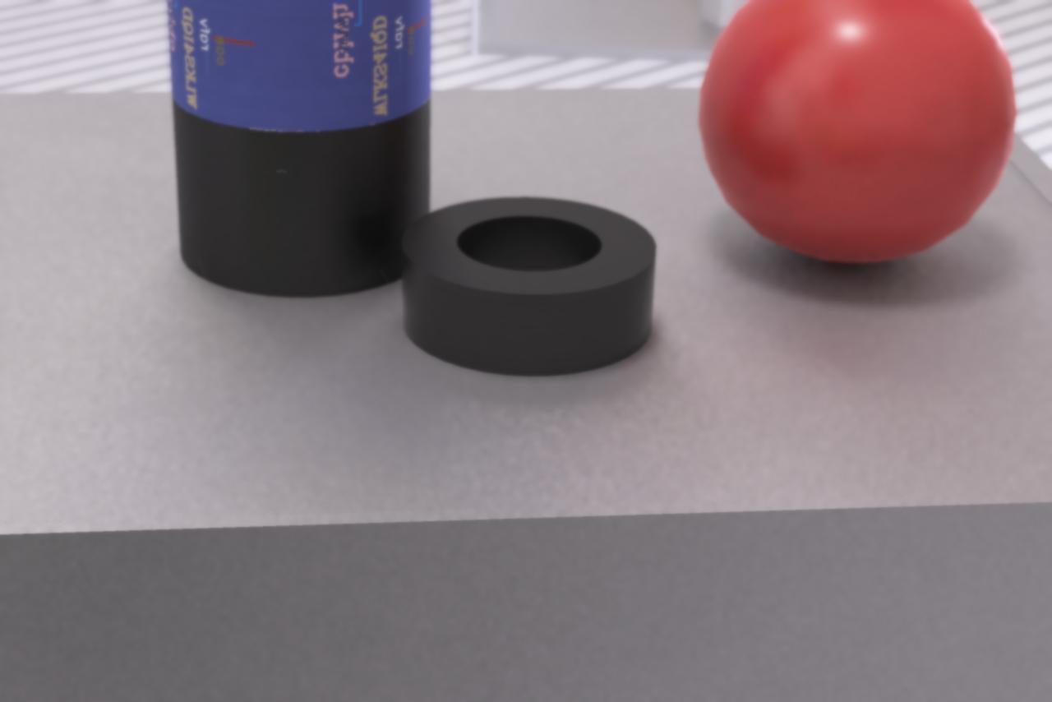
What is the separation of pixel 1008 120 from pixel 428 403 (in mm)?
153

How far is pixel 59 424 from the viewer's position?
0.398 m

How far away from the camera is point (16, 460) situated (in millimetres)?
384

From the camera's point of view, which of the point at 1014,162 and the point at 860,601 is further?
the point at 1014,162

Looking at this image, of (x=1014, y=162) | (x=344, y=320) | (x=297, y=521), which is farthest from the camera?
(x=1014, y=162)

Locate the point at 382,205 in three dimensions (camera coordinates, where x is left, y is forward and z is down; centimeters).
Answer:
(3.3, 45.4, -3.3)

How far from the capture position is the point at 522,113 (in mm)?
578

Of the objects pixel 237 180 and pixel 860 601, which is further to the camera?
pixel 237 180

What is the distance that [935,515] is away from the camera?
1.242 feet

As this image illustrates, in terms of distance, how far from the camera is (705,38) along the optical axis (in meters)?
2.459

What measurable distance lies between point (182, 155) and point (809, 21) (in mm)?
146

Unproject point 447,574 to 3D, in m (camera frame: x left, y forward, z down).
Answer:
(0.015, 0.373, 0.042)

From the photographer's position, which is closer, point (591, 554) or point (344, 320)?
point (591, 554)

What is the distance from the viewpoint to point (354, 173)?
1.465 ft

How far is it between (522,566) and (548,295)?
6.6 centimetres

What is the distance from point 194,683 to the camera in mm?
377

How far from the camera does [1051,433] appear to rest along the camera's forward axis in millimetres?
405

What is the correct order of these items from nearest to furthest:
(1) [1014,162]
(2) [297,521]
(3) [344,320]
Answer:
(2) [297,521], (3) [344,320], (1) [1014,162]

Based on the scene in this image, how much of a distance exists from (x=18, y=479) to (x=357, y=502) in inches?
2.54

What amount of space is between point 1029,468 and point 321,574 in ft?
0.457

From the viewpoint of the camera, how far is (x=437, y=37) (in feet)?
8.138

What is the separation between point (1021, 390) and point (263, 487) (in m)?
0.162

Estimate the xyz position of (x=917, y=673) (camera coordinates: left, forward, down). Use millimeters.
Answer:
(-77, 394, 64)
